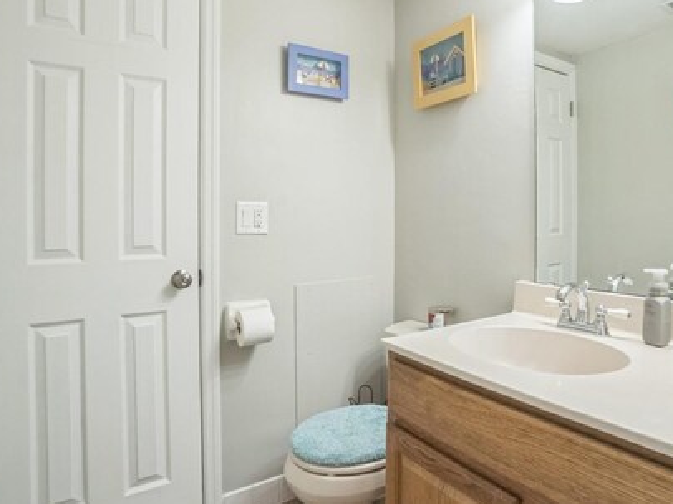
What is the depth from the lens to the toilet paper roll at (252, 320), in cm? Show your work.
Edges: (224, 322), (275, 322)
Real size across the view ≈ 19.3 cm
Size in the image = 275 - 224 = 51 px
Focal length ≈ 410 px
Depth = focal length * real size / size in the image = 410 * 19.3 / 51 = 155.2 cm
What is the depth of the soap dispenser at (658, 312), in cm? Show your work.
Edges: (658, 267), (656, 347)
Real size across the view ≈ 19.7 cm
Size in the image = sqrt((658 - 656)^2 + (347 - 267)^2) = 80 px
Depth = focal length * real size / size in the image = 410 * 19.7 / 80 = 101.0 cm
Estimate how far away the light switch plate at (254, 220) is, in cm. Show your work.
Edges: (252, 200), (252, 235)
Real size across the view ≈ 13.8 cm
Size in the image = 235 - 200 = 35 px
Depth = focal length * real size / size in the image = 410 * 13.8 / 35 = 161.7 cm
